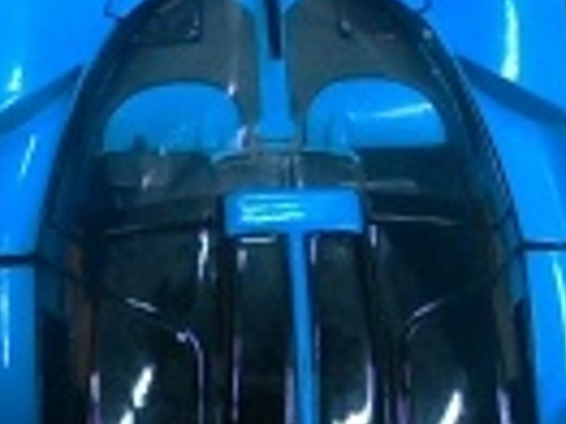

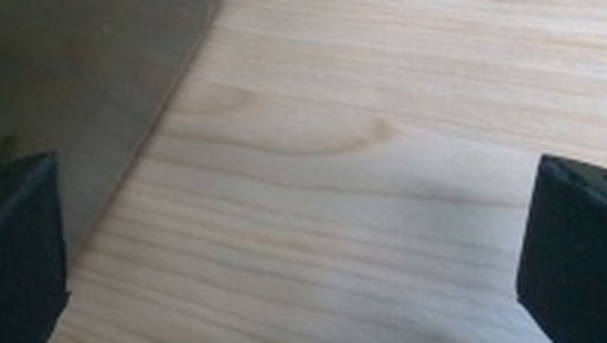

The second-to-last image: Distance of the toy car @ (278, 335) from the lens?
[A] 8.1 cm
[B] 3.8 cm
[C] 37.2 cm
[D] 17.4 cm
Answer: A
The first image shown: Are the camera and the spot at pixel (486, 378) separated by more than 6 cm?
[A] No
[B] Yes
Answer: B
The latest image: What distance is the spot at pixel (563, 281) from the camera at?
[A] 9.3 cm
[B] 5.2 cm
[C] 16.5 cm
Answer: A
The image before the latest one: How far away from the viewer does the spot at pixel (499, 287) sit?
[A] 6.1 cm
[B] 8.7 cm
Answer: B
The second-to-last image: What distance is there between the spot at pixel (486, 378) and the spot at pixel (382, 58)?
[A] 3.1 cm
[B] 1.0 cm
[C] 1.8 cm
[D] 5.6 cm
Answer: A
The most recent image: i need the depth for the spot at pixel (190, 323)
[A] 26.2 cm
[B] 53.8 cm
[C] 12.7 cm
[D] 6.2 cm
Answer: C
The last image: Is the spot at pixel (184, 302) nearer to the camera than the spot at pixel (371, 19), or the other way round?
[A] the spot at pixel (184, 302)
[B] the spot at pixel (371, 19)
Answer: A
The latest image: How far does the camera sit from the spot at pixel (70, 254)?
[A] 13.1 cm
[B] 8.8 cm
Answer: A
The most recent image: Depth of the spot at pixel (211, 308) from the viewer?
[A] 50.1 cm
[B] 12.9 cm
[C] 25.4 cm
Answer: B
